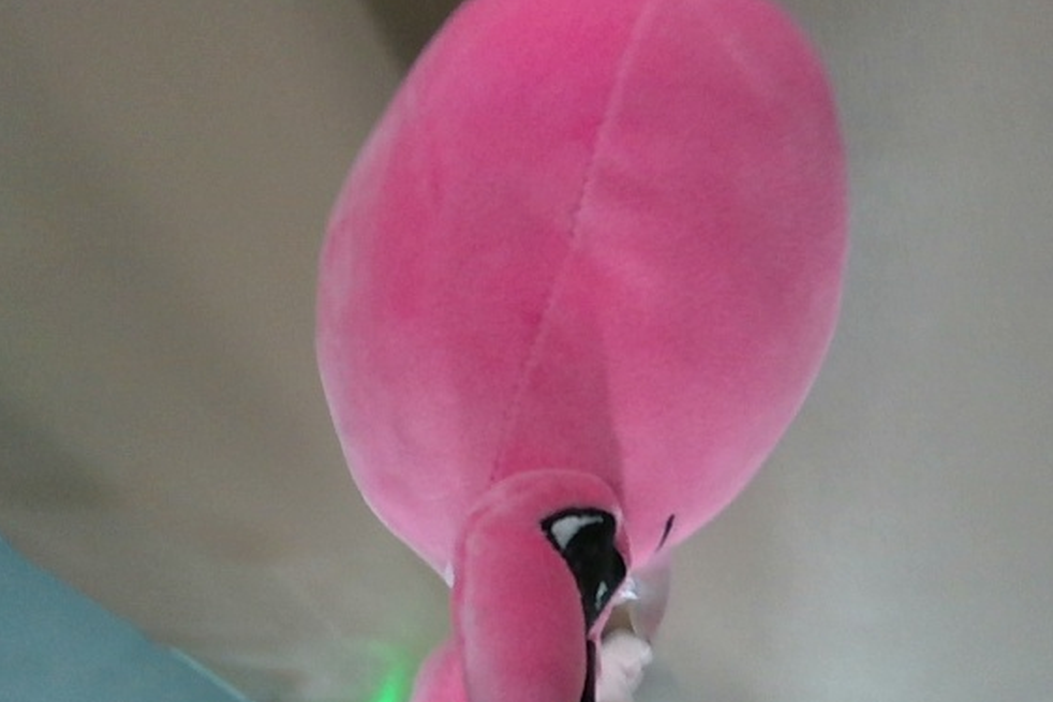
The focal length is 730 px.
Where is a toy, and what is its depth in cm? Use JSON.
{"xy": [587, 234], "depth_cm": 14.4}
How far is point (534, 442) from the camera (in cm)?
14.6
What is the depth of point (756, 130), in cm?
15.3
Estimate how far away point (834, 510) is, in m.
0.468
